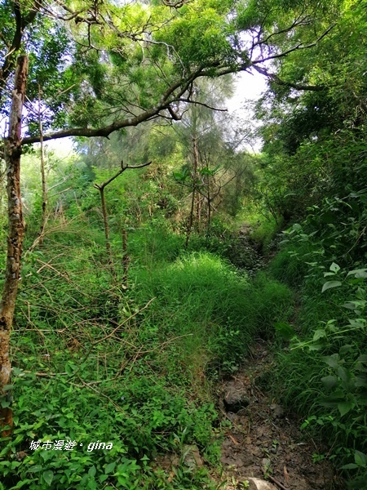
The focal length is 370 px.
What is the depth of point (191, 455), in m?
2.190
